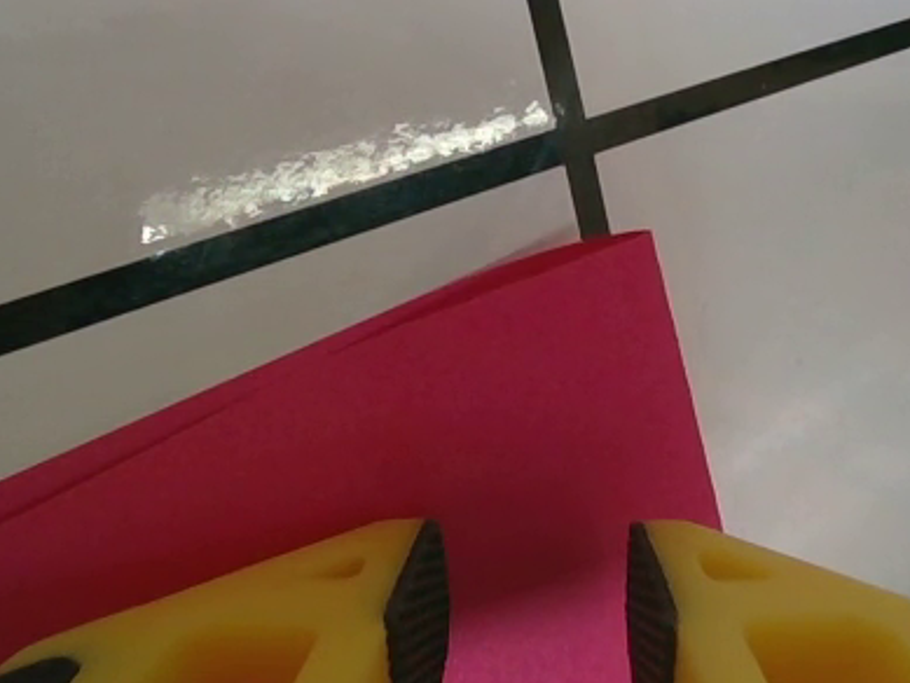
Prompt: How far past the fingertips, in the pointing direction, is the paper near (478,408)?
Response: Something like 0.009 m.

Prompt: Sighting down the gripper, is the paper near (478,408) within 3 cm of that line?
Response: Yes.

